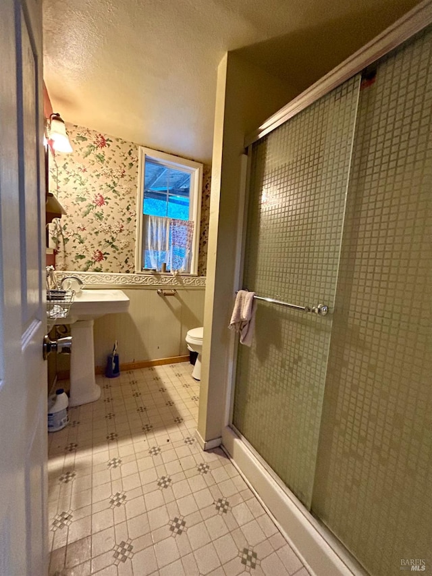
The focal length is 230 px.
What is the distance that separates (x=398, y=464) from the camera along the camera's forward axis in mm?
696

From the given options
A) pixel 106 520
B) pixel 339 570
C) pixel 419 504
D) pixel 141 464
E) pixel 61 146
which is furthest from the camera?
pixel 61 146

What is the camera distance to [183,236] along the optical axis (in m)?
2.52

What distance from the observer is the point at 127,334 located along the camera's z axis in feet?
7.62

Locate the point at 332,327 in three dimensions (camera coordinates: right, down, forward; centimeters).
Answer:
(46, 15, 89)

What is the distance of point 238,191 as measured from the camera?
4.41 feet

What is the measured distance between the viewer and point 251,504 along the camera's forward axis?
111 cm

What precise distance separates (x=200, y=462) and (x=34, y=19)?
189cm

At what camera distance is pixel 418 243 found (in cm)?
68

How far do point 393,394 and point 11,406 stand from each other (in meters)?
0.97

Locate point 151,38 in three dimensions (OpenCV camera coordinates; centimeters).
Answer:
(-33, -129, 118)

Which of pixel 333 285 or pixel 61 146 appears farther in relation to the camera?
pixel 61 146

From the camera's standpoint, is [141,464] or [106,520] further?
[141,464]

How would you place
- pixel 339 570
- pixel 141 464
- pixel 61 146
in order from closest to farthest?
pixel 339 570 → pixel 141 464 → pixel 61 146

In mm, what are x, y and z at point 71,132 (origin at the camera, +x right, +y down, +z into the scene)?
(-1242, -1332, 1952)

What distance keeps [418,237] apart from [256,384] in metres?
1.01

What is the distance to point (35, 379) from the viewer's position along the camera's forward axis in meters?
0.58

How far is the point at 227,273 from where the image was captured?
1361 mm

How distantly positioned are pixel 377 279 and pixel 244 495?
122cm

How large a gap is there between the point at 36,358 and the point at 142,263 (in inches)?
71.2

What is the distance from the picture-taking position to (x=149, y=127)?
6.32 feet

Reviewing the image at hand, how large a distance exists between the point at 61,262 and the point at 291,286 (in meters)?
1.96
